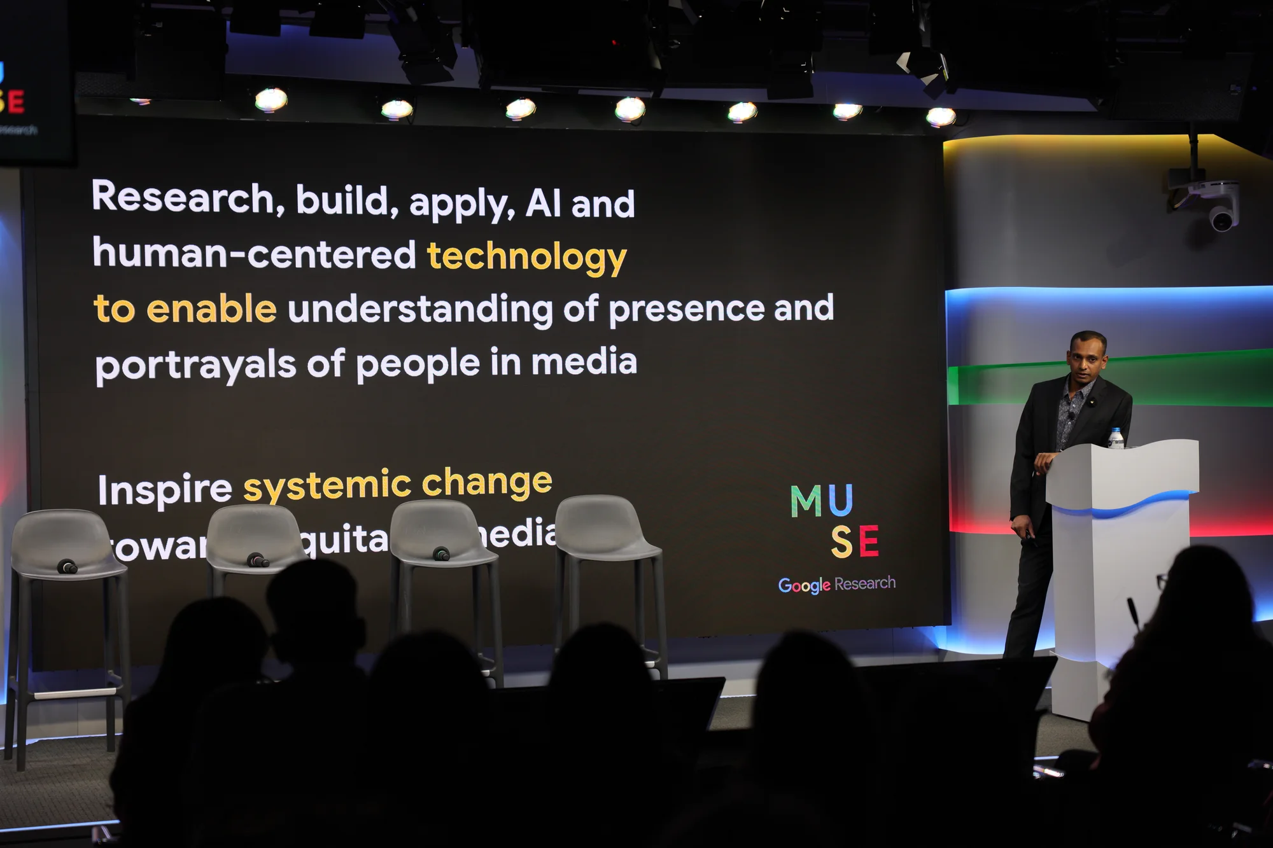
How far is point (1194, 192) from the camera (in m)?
12.391
